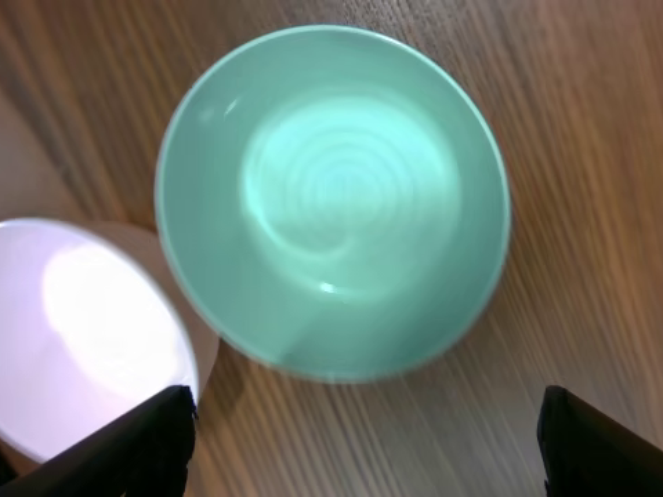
is the camera less than 13 inches away from the surface at (597,138) yep
3 inches: is the surface at (426,251) farther than that from the camera? yep
Find the mint bowl. Give the pixel, then the depth in inches. (332,200), 7.9 inches
Say how far the pale cup located at (58,332) is from the surface at (35,373). Answer in inches. Digits only. 0.9
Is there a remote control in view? nope
